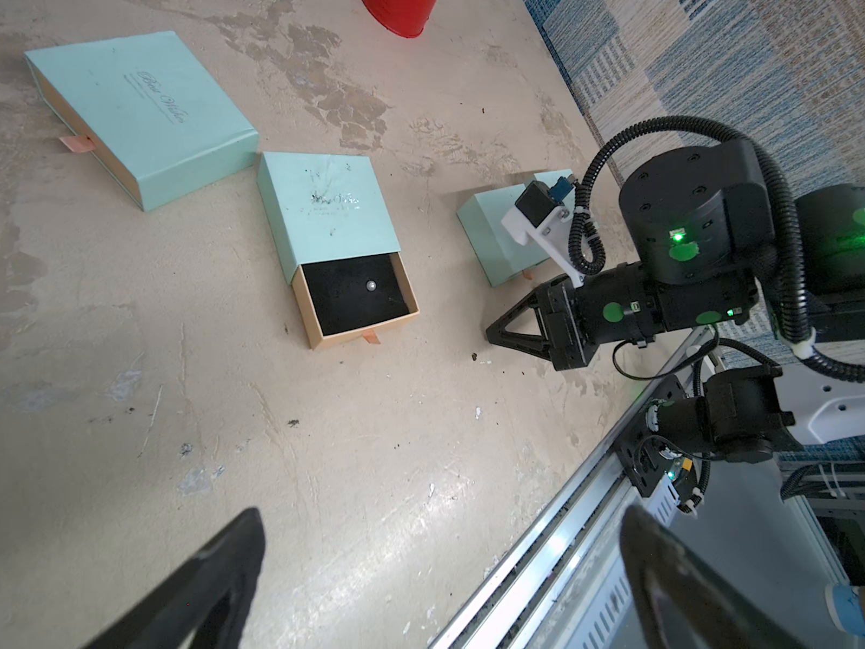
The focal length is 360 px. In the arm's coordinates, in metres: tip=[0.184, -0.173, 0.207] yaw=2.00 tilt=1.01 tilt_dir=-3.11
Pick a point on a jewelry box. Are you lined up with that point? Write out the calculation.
Jewelry box: pixel (331, 207)
Going straight down, the gripper lands at: (298, 502)
Gap right in the picture ≈ -0.013 m (as if seen from straight overhead; perspective puts the point's pixel right of the landing spot)
Gap up in the picture ≈ 0.192 m
Picture right, in the arm's axes = (cos(yaw), sin(yaw)) = (cos(2.00), sin(2.00)) = (-0.416, 0.909)
Picture up, in the arm's axes = (-sin(yaw), cos(yaw)) = (-0.909, -0.416)
Move = gap right * picture right + gap up * picture up = -0.013 * (-0.416, 0.909) + 0.192 * (-0.909, -0.416) = (-0.169, -0.092) m
New position = tip + move = (0.184, -0.173) + (-0.169, -0.092) = (0.015, -0.265) m
Length of the move = sqrt((-0.169)^2 + (-0.092)^2) = 0.192 m
Lined up (within 0.02 m)? 0.192 >= 0.02, so no
